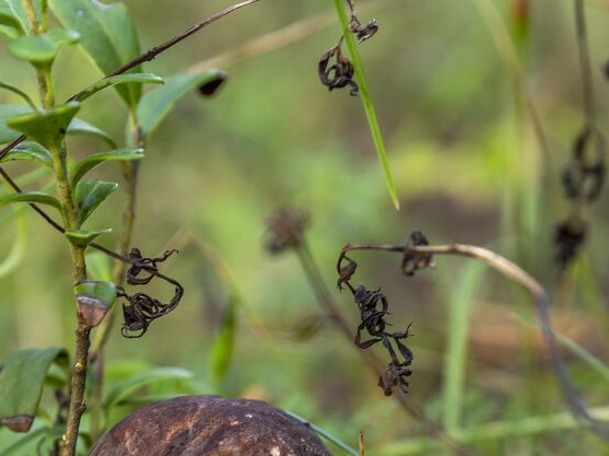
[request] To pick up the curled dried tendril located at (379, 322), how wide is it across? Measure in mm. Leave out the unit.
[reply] 10
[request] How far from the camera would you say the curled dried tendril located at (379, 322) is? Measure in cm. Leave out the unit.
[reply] 26.3
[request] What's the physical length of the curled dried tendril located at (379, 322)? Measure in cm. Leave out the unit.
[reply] 2.7
